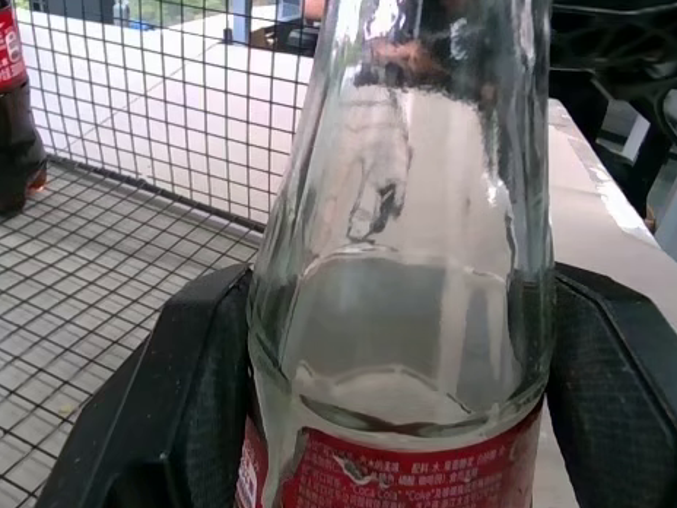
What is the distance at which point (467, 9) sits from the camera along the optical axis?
0.228 feet

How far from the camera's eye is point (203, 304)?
0.079 meters

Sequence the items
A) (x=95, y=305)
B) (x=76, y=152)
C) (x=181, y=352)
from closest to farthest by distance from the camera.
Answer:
(x=181, y=352)
(x=95, y=305)
(x=76, y=152)

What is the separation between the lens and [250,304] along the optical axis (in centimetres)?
8.6

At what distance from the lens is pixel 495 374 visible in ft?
0.249

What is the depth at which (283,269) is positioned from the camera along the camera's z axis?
0.080 m

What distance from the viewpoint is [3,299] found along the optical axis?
0.257 m

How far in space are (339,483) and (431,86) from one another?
2.11 inches

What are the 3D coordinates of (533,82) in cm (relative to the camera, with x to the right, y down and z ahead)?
(2.6, -2.3, 7.5)

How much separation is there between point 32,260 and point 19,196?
0.151 feet

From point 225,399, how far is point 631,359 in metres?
0.050

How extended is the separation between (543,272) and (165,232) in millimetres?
269

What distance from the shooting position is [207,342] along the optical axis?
0.072 m

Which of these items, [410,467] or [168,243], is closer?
[410,467]

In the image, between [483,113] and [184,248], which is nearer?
[483,113]

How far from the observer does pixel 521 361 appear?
0.078m

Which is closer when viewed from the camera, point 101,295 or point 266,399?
point 266,399

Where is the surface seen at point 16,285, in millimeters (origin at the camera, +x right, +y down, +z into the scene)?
(-150, 14, 267)

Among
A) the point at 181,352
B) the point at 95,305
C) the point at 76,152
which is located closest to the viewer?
the point at 181,352

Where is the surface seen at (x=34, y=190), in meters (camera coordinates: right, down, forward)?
(-0.182, -0.038, 0.342)

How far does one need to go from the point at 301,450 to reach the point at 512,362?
0.100ft

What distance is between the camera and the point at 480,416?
2.98 inches

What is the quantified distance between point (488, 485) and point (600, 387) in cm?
2.1
